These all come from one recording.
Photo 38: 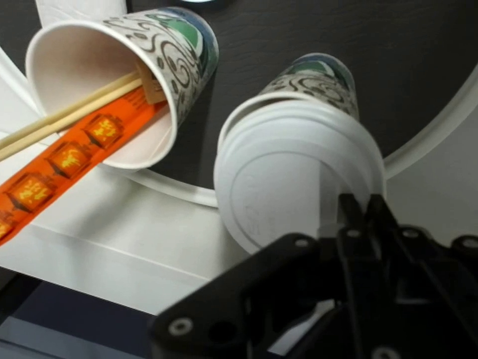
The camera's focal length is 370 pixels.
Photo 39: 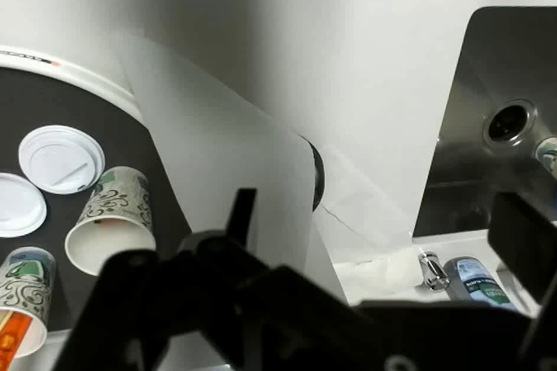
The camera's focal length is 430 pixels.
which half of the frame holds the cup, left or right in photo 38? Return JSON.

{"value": "right"}

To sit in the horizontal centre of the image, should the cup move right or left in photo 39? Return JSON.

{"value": "right"}

